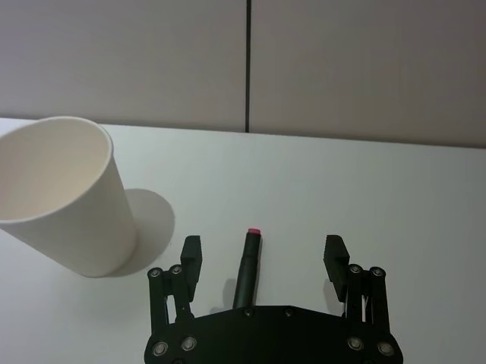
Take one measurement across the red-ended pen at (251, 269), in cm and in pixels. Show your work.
Real size ≈ 1.7 cm
Opposite edges: (239, 267), (259, 271)
Apparent size = √((259 − 239)² + (271 − 267)²) = 20 px
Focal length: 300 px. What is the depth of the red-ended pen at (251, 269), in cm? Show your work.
Depth = focal length × real size / apparent size = 300 × 1.7 / 20 = 25.5 cm
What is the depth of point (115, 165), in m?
0.194
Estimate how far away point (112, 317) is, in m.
0.231
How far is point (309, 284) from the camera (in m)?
0.248
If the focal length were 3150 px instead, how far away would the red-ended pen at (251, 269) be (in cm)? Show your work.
Depth = focal length × real size / apparent size = 3150 × 1.7 / 20 = 267.8 cm
